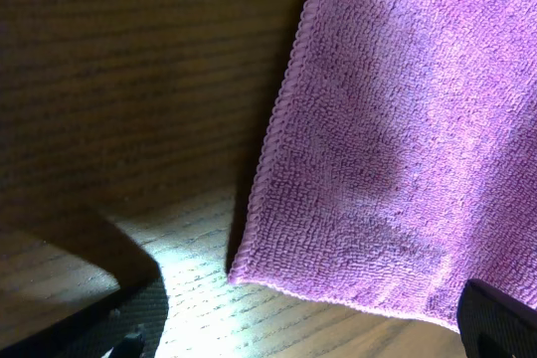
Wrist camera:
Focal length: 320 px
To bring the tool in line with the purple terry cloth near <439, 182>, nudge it right.
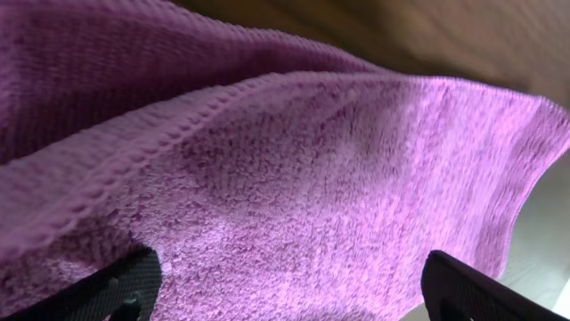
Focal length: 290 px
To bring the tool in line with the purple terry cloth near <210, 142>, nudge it left.
